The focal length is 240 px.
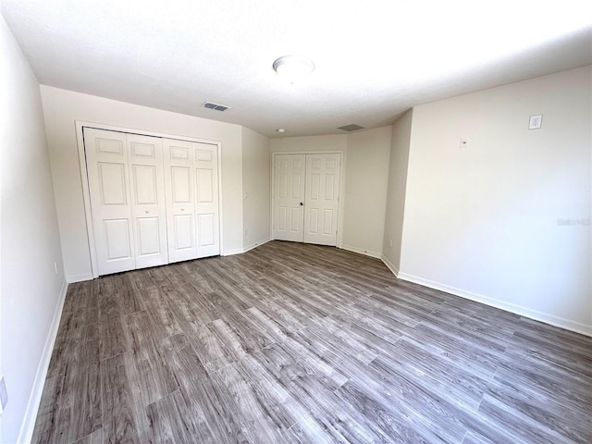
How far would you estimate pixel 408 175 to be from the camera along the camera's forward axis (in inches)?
132

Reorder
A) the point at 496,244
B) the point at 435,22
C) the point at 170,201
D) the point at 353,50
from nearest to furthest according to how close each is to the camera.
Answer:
the point at 435,22, the point at 353,50, the point at 496,244, the point at 170,201

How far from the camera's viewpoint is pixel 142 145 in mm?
3449

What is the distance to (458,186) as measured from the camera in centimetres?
293

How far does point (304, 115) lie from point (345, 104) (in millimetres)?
707

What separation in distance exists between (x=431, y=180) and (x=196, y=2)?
304 cm

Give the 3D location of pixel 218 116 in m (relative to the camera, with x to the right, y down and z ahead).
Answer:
(-1.22, -1.67, 3.76)

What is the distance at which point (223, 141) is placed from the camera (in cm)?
419

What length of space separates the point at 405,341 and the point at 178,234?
356 cm

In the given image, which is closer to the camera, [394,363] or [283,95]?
[394,363]

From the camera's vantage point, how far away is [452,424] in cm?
140

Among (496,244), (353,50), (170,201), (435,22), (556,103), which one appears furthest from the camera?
(170,201)

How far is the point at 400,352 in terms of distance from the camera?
198cm

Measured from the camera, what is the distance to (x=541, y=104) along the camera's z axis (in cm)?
233

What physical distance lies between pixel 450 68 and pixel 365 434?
2.91 m

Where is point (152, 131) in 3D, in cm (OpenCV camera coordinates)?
(-209, -131, 347)

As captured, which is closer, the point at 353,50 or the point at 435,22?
the point at 435,22

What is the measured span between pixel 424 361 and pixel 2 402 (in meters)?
2.46

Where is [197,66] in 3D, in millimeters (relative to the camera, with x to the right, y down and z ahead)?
(-897, -1419, 2176)

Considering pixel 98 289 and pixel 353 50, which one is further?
pixel 98 289

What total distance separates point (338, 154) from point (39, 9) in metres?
4.39

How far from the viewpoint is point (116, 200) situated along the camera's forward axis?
10.9 ft

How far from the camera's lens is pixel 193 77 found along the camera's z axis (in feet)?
7.88
